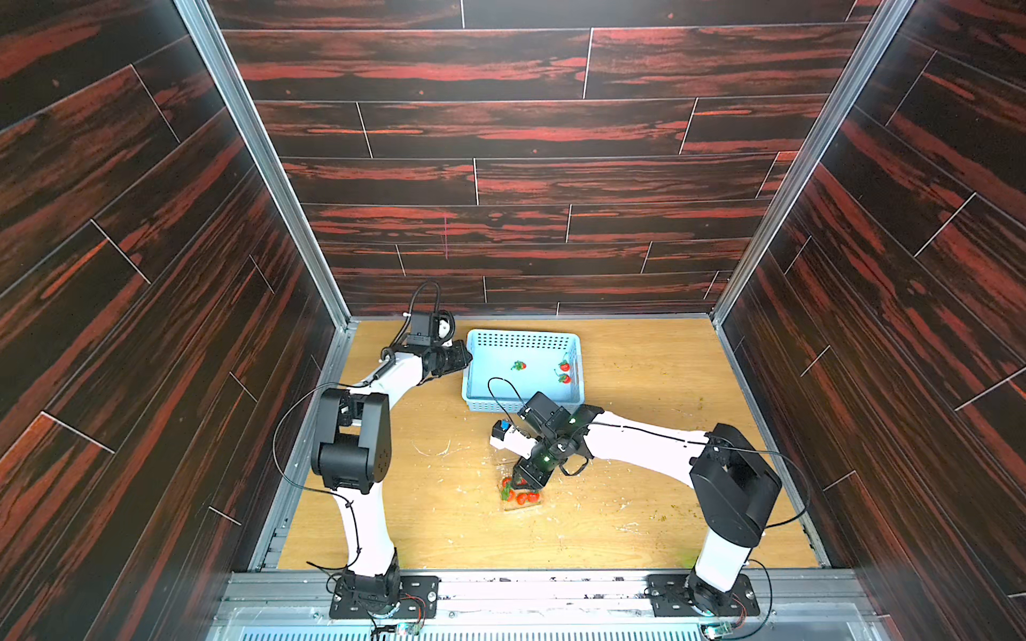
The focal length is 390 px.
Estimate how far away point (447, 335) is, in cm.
87.5
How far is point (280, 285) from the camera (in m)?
0.940
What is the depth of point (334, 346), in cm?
122.3
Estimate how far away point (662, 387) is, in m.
1.072
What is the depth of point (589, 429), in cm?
61.8
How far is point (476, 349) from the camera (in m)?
1.085
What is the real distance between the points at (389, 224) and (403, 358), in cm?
46.1
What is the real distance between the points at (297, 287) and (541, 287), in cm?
65.8
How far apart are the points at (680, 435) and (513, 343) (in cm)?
60.3
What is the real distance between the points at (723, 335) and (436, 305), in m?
0.919
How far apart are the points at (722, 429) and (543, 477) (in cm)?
35.3
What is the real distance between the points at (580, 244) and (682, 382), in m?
0.471
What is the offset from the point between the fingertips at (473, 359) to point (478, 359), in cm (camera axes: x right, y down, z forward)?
0.5, 0.1, 8.1
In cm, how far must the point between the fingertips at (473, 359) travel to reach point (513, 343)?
13.2
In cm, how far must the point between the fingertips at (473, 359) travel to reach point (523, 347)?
16.1
